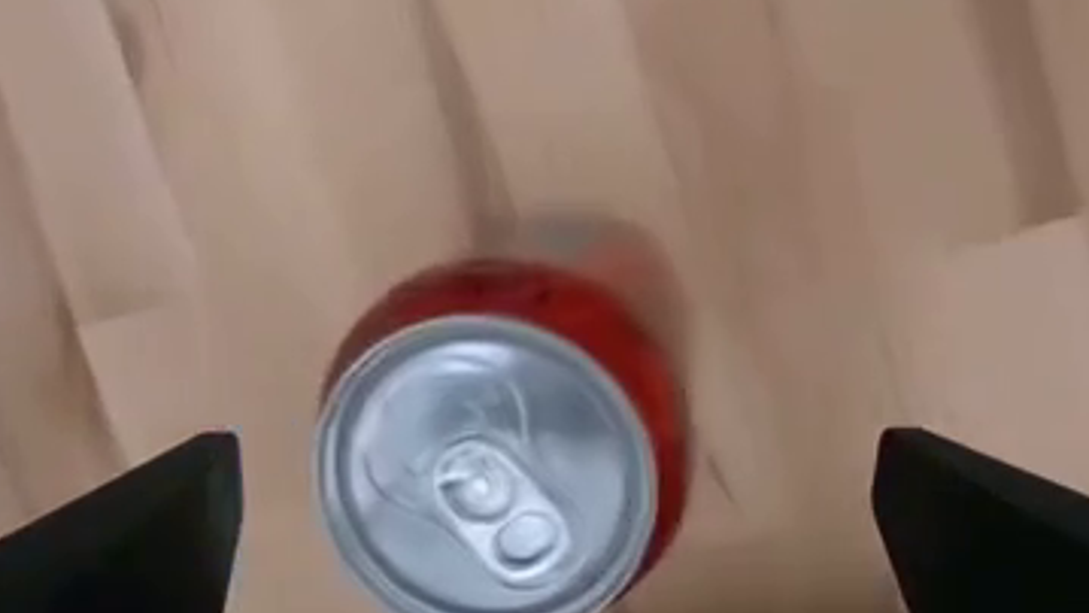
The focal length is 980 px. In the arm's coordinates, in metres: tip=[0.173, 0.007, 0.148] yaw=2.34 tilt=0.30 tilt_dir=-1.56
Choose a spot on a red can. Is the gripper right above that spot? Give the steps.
Red can: at (492, 474)
Where the gripper would land: (605, 380)
Gap right in the picture ≈ -0.017 m
Gap up in the picture ≈ -0.016 m
Picture right, in the arm's axes = (cos(yaw), sin(yaw)) = (cos(2.34), sin(2.34)) = (-0.696, 0.718)
Picture up, in the arm's axes = (-sin(yaw), cos(yaw)) = (-0.718, -0.696)
Move = gap right · picture right + gap up · picture up = -0.017 · (-0.696, 0.718) + (-0.016) · (-0.718, -0.696) = (0.023, -0.001) m
New position = tip + move = (0.173, 0.007) + (0.023, -0.001) = (0.196, 0.006) m
Length of the move = √(0.023² + (-0.001)²) = 0.023 m
Lined up (within 0.02 m)? 0.023 ≥ 0.02, so no
